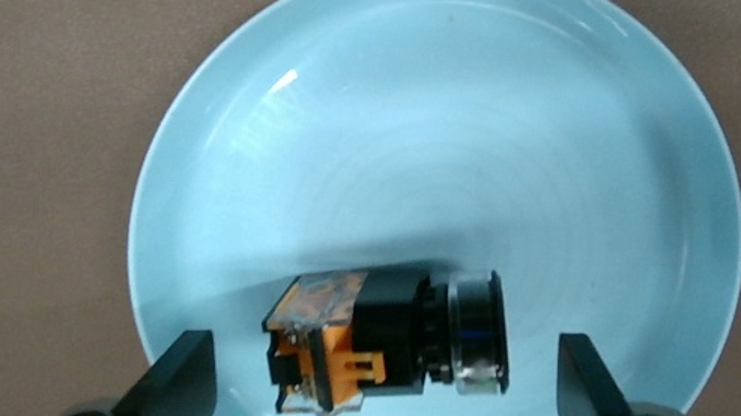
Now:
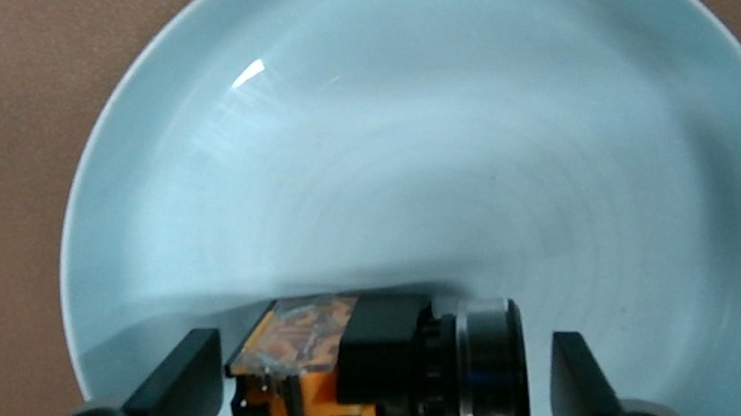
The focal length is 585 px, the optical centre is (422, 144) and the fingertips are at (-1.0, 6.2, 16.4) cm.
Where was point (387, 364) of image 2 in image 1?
[392, 320]
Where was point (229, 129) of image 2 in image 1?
[261, 133]
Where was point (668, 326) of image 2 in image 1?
[630, 297]
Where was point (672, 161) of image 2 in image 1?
[630, 156]
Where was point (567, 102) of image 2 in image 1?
[540, 107]
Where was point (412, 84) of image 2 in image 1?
[412, 94]
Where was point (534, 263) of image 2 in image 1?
[516, 243]
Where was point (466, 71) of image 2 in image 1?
[457, 82]
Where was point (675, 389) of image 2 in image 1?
[638, 350]
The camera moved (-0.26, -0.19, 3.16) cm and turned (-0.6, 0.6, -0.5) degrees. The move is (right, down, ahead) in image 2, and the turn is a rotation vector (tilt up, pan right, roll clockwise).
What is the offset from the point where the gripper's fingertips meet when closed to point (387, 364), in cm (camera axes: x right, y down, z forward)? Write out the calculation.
In image 1: (392, 320)
Lens distortion: small
With the camera's turn undone = (392, 320) rotated by (0.6, -0.6, 0.5) degrees = (384, 313)
Disparity in y = 313 - 364 = -51 px
Pixels from centre = 313 - 144 = 169 px
Depth = (focal length · move down - pixels from centre · move ahead) / disparity = (585 · (-0.19) - 169 · 3.16) / (-51) = (-111.15 - 534.04) / (-51) = -645.19 / (-51) = 12.7 cm
Right of the camera = (x - centre x) · depth / focal length = (387 - 422) · 12.7 / 585 = -0.8 cm
Down from the camera = (y - centre y) · depth / focal length = (364 - 144) · 12.7 / 585 = 4.8 cm
Offset = (right, down, depth) - fingertips = (-0.8, 4.8, 12.7) - (-1.0, 6.2, 16.4) = (0.2, -1.4, -3.7) cm
Between the fingers? maybe
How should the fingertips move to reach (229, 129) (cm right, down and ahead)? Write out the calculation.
In image 1: (261, 133)
Lens distortion: small
With the camera's turn undone = (261, 133) rotated by (0.6, -0.6, 0.5) degrees = (254, 125)
Disparity in x = 254 - 229 = 25 px
Pixels from centre = 254 - 422 = -168 px
Depth = (focal length · move right - pixels from centre · move ahead) / disparity = (585 · (-0.26) - (-168) · 3.16) / 25 = (-152.1 - (-530.88)) / 25 = 378.78 / 25 = 15.2 cm
Right of the camera = (x - centre x) · depth / focal length = (229 - 422) · 15.2 / 585 = -5.0 cm
Down from the camera = (y - centre y) · depth / focal length = (129 - 144) · 15.2 / 585 = -0.4 cm
Offset = (right, down, depth) - fingertips = (-5.0, -0.4, 15.2) - (-1.0, 6.2, 16.4) = (-4.0, -6.6, -1.2) cm
Between the fingers? no
